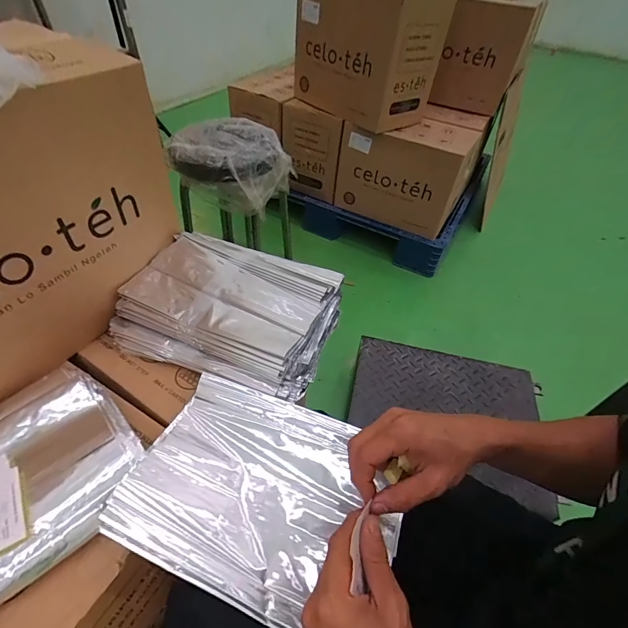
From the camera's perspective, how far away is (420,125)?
4.356ft

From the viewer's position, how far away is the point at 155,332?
0.542 m

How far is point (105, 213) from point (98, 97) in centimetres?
14.3

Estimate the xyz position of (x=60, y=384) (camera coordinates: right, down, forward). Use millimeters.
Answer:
(-324, 90, 457)

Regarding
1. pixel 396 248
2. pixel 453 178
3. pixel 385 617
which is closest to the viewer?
pixel 385 617

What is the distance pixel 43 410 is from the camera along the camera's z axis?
429mm

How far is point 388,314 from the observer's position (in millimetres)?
1379

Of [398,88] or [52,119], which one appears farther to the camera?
[398,88]

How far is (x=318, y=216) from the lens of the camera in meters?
1.592

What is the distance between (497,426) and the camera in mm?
352

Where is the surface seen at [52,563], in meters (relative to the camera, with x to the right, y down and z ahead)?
(-0.262, 0.249, 0.358)

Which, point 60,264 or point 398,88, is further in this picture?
point 398,88

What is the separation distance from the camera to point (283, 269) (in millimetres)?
570

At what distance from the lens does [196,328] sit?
51.6 cm

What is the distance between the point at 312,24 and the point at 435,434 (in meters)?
1.451

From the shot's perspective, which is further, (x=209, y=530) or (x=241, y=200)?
(x=241, y=200)

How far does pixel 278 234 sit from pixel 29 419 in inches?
43.20

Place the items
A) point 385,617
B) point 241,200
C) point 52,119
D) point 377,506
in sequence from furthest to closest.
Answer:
1. point 241,200
2. point 52,119
3. point 377,506
4. point 385,617

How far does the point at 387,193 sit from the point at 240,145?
641mm

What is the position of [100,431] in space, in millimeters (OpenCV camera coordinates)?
(-249, 137, 416)

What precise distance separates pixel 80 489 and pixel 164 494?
0.281 ft

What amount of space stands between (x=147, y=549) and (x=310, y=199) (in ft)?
4.673

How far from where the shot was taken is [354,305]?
1.382 metres
